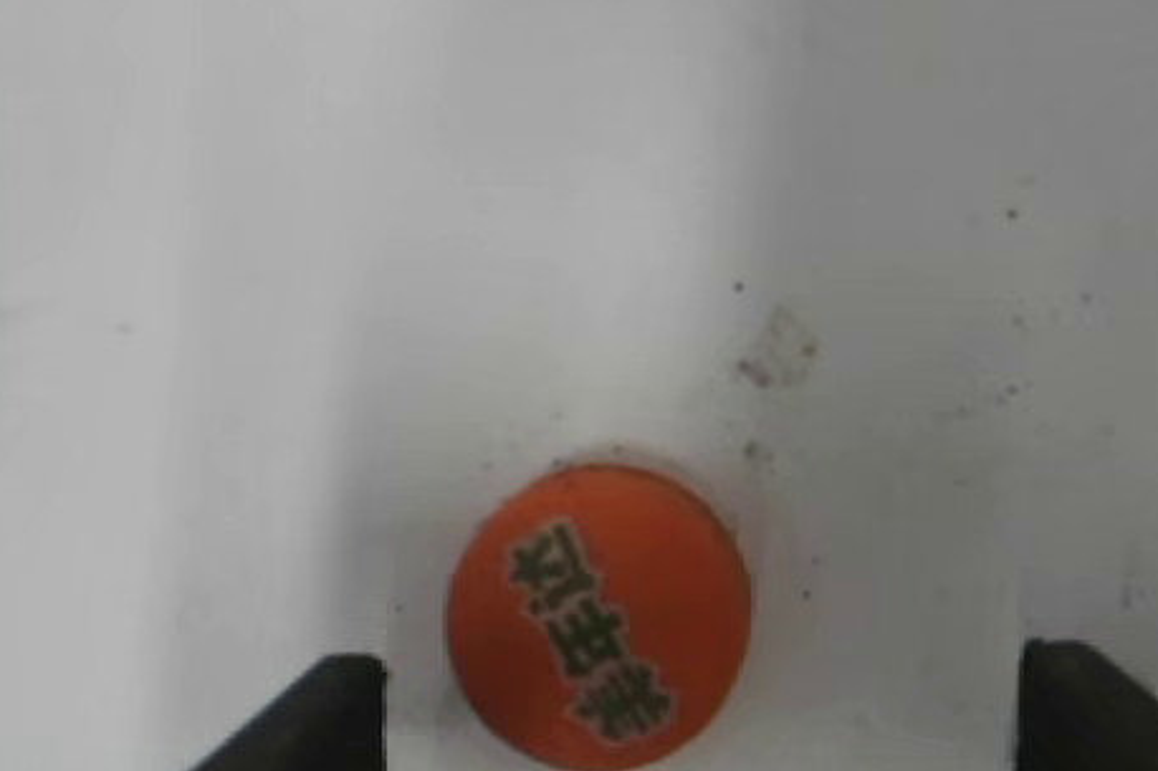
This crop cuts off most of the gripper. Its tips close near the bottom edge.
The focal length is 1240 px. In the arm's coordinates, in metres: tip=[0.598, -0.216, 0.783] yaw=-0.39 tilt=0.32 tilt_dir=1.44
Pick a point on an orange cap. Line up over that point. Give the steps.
Orange cap: pixel (597, 615)
Where the gripper would land: (704, 747)
Offset right in the image ≈ -0.009 m
Offset up in the image ≈ 0.016 m
Image right, in the arm's axes = (cos(yaw), sin(yaw)) = (cos(-0.39), sin(-0.39)) = (0.925, -0.380)
Image up, in the arm's axes = (-sin(yaw), cos(yaw)) = (0.380, 0.925)
Move = offset right × image right + offset up × image up = -0.009 × (0.925, -0.380) + 0.016 × (0.380, 0.925) = (-0.002, 0.018) m
Target = tip + move = (0.598, -0.216) + (-0.002, 0.018) = (0.596, -0.198) m
Length of the move = √((-0.002)² + 0.018²) = 0.018 m
Already lined up (within 0.02 m)? 0.018 < 0.02, so yes
